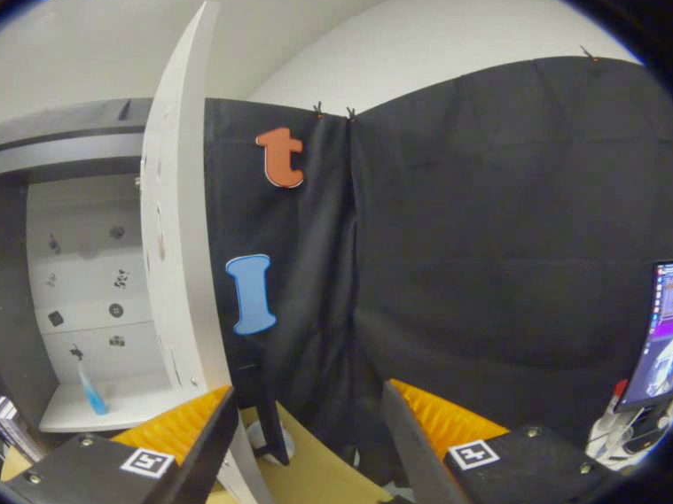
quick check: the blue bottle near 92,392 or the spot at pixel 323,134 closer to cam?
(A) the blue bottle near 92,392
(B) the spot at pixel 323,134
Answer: (A) the blue bottle near 92,392
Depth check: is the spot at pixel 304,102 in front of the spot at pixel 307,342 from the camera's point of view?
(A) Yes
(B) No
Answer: (B) No
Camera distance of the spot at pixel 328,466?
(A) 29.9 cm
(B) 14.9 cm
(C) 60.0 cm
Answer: (C) 60.0 cm
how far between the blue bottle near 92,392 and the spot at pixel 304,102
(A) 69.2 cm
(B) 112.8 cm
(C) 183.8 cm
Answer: (C) 183.8 cm
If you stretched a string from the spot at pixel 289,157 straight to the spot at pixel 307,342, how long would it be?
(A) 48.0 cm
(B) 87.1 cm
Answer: (B) 87.1 cm
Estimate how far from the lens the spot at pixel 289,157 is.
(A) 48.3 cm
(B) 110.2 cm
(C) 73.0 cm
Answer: (B) 110.2 cm
